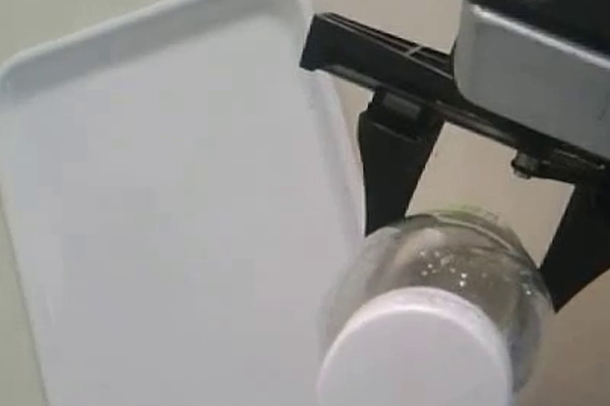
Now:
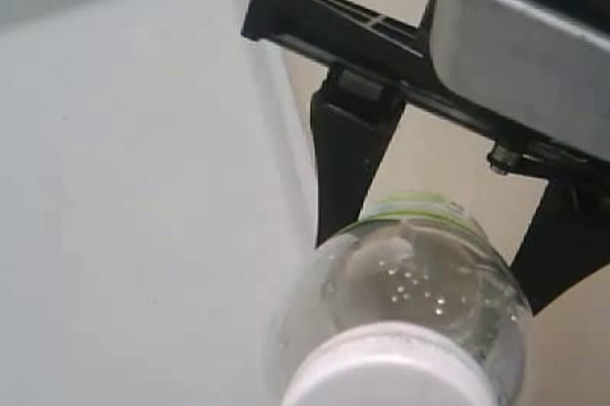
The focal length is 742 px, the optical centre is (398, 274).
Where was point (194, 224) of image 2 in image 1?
[257, 239]
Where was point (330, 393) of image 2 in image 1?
[369, 335]
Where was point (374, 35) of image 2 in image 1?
[411, 62]
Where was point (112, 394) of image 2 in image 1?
[184, 393]
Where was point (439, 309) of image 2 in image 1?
[462, 282]
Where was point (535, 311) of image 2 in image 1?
[557, 303]
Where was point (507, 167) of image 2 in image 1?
[530, 171]
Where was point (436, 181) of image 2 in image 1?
[476, 195]
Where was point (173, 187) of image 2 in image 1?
[239, 206]
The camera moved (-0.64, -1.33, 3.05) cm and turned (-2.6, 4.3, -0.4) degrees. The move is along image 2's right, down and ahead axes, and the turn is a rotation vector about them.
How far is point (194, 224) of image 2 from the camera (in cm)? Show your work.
Same point in image 1: (257, 239)
Lens distortion: small
Without the rotation = (257, 239) rotated by (2.6, -4.3, 0.4) degrees = (198, 203)
Shift in y = 203 - 224 = -21 px
Pixels from centre = 203 - 274 = -71 px
Depth = (focal length × move down - pixels from centre × move ahead) / shift = (742 × (-1.33) - (-71) × 3.05) / (-21) = (-986.86 - (-216.55)) / (-21) = -770.31 / (-21) = 36.7 cm
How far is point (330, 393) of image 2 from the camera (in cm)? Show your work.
Same point in image 1: (369, 335)
Lens distortion: small
Without the rotation = (369, 335) rotated by (2.6, -4.3, 0.4) degrees = (313, 301)
Shift in y = 301 - 393 = -92 px
Pixels from centre = 301 - 274 = 27 px
Depth = (focal length × move down - pixels from centre × move ahead) / shift = (742 × (-1.33) - 27 × 3.05) / (-92) = (-986.86 - 82.35) / (-92) = -1069.21 / (-92) = 11.6 cm
